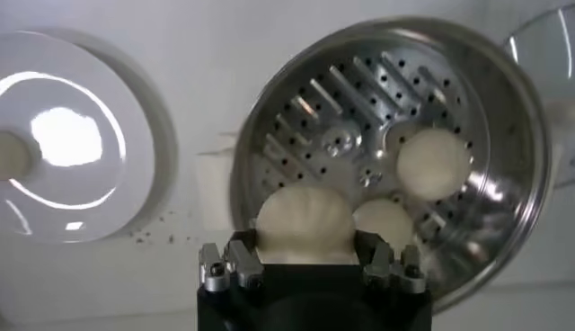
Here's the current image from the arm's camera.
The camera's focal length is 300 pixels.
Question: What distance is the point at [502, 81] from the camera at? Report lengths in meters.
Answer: 0.267

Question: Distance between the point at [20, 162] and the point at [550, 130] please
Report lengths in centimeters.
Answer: 68.1

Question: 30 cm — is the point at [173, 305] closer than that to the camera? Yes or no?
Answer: no

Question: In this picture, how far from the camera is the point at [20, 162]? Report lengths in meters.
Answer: 0.458

